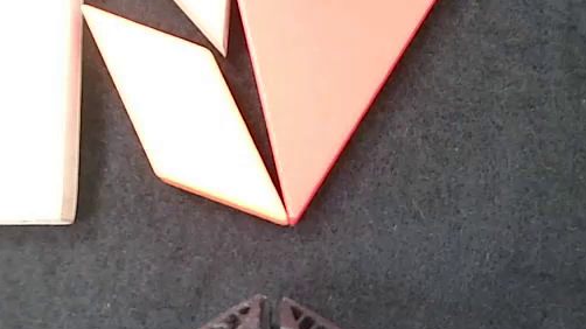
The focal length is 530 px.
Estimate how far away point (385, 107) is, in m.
0.147
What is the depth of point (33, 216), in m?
0.137
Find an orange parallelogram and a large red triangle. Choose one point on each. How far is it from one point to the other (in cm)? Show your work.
Orange parallelogram: at (185, 125), depth: about 12.7 cm
Large red triangle: at (332, 56), depth: about 13.2 cm
Offset across the image: about 4.0 cm
Depth offset = 13.2 - 12.7 = 0.5 cm
Distance = sqrt(offset across the image^2 + depth offset^2) = sqrt(4.0^2 + 0.5^2) = 4.0 cm
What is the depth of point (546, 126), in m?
0.147
